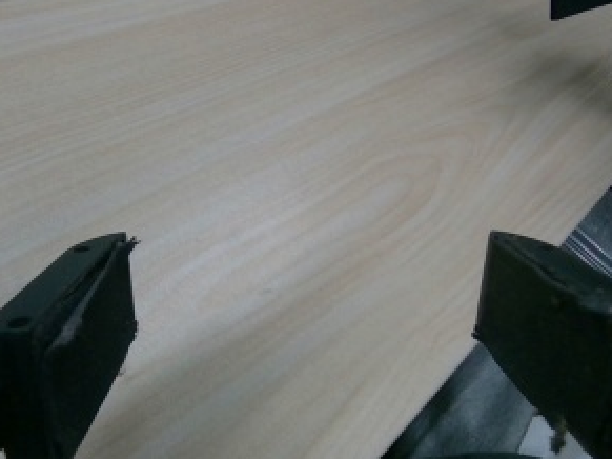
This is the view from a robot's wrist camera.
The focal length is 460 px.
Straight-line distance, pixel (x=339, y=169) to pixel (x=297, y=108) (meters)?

That's roughly 0.04 m.

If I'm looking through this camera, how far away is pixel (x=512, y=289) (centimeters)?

I'd say 9 cm.

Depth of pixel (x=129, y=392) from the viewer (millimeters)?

It's roughly 119 mm from the lens.

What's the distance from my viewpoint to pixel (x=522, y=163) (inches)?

The depth is 10 in.

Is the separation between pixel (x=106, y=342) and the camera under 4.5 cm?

No.

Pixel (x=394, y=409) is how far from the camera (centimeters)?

14 cm, roughly.

